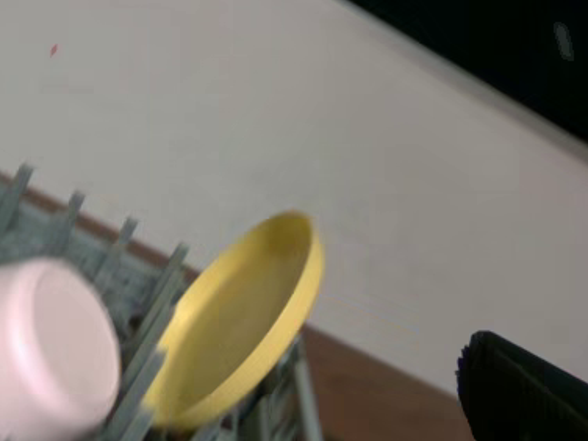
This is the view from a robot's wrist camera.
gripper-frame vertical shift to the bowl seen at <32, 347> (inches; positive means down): 4.6
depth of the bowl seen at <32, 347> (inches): 10.0
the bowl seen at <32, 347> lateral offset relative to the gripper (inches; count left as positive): 3.7
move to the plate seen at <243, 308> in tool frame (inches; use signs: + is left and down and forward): -0.6, 7.7, 9.4
